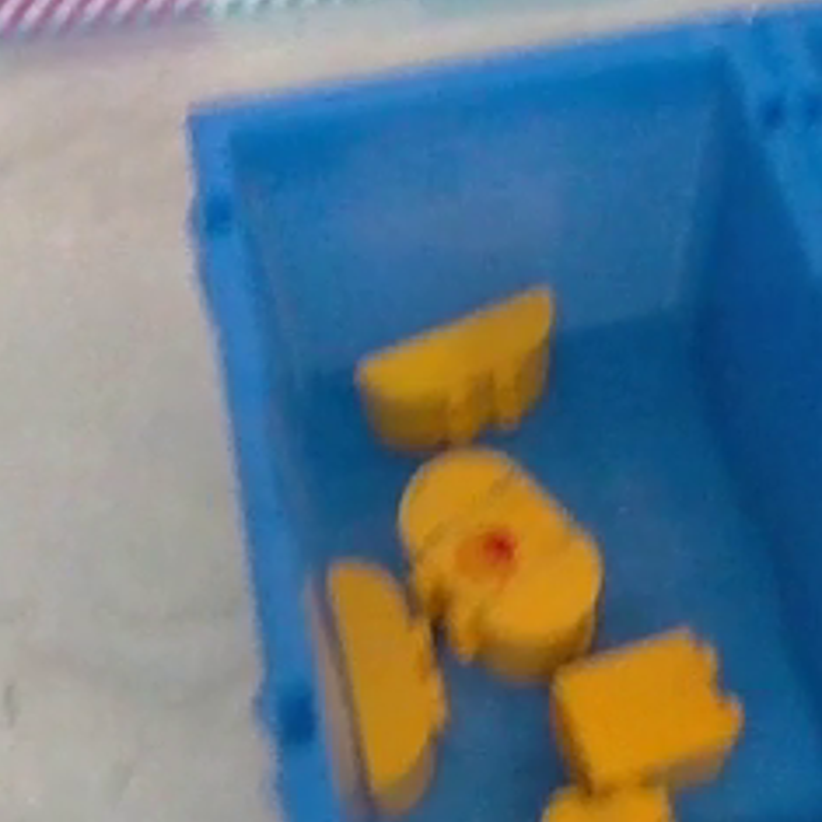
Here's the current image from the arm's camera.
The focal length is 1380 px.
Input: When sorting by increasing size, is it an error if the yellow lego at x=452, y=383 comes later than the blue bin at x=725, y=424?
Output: Yes.
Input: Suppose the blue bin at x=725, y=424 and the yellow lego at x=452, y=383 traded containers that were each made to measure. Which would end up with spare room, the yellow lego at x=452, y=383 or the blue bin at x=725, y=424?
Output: The yellow lego.
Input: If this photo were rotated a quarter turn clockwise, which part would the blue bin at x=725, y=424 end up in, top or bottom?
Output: Bottom.
